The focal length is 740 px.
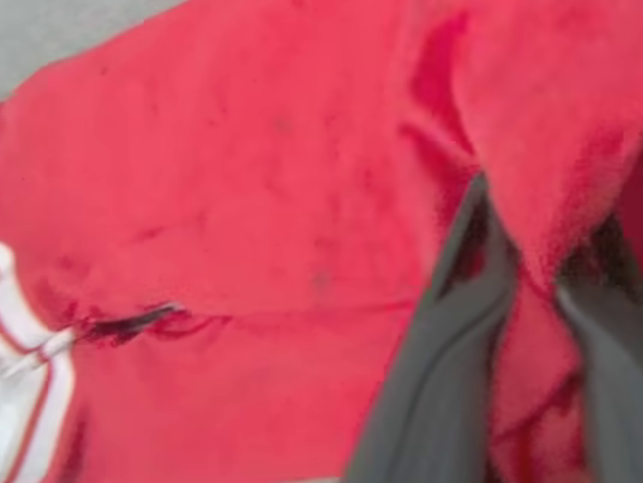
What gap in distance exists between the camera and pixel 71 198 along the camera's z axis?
30.3 cm

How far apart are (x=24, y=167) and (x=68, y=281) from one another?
0.171 ft

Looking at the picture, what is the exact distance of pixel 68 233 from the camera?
1.015 ft

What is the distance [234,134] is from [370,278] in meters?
0.060

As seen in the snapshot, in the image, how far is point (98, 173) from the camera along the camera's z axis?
282 mm

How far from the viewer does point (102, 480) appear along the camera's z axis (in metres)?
0.333

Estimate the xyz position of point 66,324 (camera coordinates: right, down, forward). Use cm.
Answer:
(-9.4, 3.0, 32.0)

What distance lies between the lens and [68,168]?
30.0 centimetres

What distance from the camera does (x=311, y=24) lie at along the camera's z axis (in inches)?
7.65

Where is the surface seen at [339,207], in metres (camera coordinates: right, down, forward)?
(0.005, -0.009, 0.194)

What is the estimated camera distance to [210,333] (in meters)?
0.256

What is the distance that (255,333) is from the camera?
0.784 feet

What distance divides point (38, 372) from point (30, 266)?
0.143 ft

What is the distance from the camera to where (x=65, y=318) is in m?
0.320

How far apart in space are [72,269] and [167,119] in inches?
3.73

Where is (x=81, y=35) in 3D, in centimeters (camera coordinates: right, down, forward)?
(-8.8, -7.9, 30.0)
